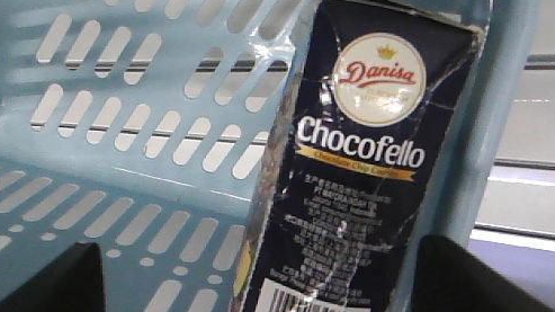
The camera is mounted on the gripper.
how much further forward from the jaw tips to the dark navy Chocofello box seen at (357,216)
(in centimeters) 1.9 cm
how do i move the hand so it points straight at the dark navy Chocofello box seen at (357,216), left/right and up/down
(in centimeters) Right 2.5 cm; up 0.5 cm
